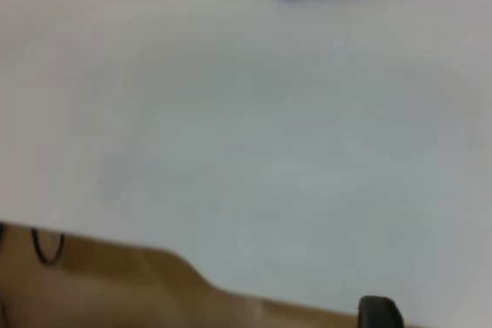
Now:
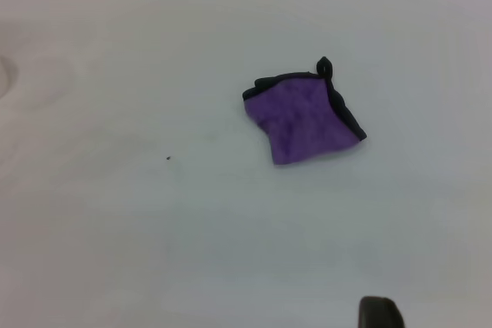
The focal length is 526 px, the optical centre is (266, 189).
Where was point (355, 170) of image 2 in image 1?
[372, 8]
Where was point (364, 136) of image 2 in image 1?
out of view
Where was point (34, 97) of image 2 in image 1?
out of view
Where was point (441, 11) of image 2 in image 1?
out of view
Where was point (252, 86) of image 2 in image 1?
out of view
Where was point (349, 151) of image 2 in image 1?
out of view
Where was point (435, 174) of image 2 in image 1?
[464, 19]
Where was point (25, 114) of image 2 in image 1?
out of view
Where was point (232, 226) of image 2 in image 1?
[226, 67]
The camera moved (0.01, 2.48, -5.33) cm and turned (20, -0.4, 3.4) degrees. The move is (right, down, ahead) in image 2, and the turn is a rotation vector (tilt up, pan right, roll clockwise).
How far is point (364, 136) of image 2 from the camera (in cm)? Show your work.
Same point in image 1: out of view, so can't triangulate
Depth ≈ 57.3 cm
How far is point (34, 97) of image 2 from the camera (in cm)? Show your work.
Same point in image 1: out of view, so can't triangulate
Depth ≈ 65.4 cm
